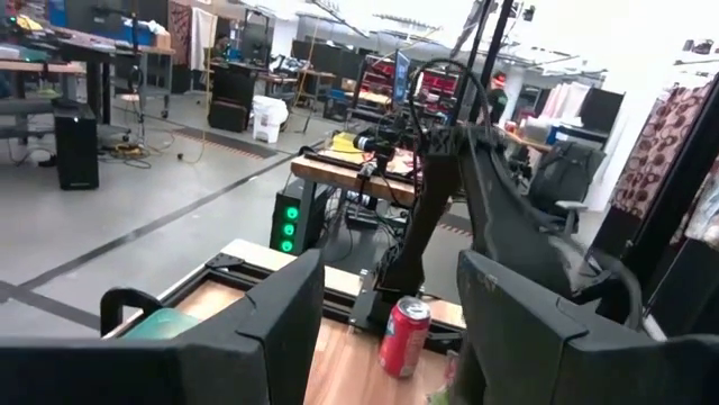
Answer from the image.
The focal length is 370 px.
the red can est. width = 64 mm.
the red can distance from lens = 568 mm.
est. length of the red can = 134 mm.
